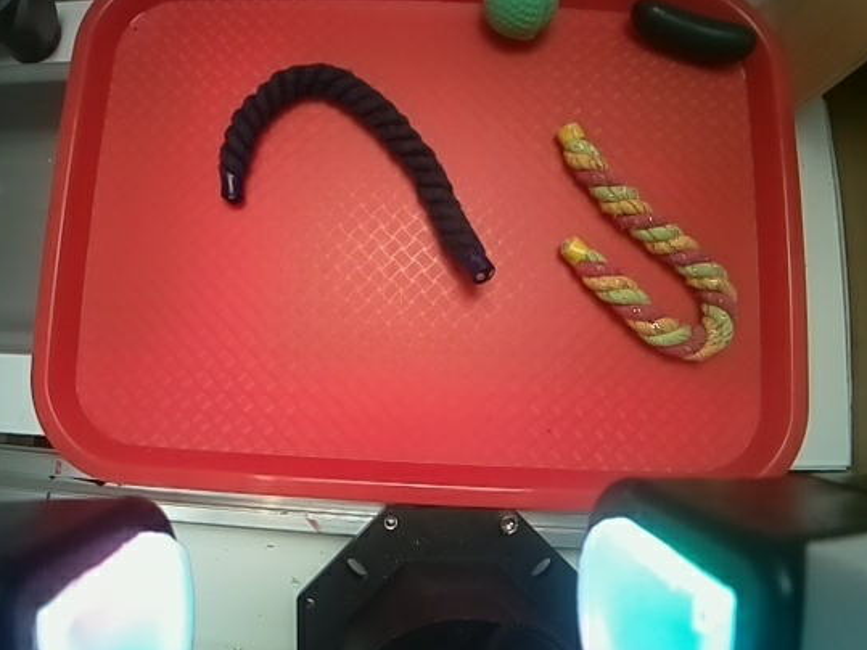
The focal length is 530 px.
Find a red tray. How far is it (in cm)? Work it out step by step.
Location: (290, 343)
Edges: (50, 215), (800, 245)
Apparent size = √((800 − 50)² + (245 − 215)²) = 751 px
Physical size ≈ 40.6 cm
Distance from the camera = focal length × physical size ÷ apparent size = 530 × 40.6 ÷ 751 = 28.7 cm
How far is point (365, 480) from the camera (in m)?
0.268
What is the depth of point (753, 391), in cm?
27.2
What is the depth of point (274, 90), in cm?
29.0
